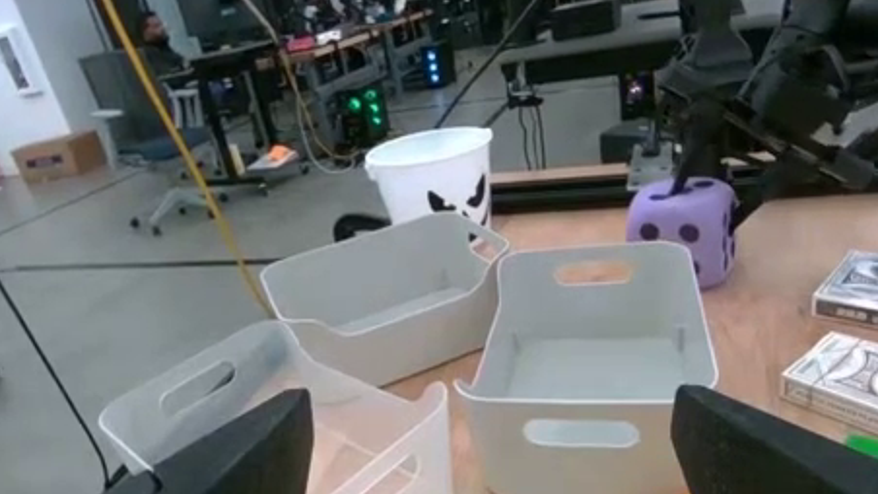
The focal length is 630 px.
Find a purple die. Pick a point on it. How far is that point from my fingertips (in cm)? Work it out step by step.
Where the fingertips would meet: pixel (487, 408), depth ≈ 11.0 cm
Purple die: pixel (684, 216), depth ≈ 52.2 cm
Ahead = object depth - fingertip depth = 52.2 - 11.0 = 41.2 cm
Right of the fingertips ≈ 20.3 cm
Down from the fingertips ≈ -8.6 cm
Distance = sqrt(ahead^2 + right^2 + down^2) = sqrt(41.2^2 + 20.3^2 + (-8.6)^2) = 46.7 cm
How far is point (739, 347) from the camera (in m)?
0.465
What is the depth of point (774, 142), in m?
0.505
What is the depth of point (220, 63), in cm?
403.5
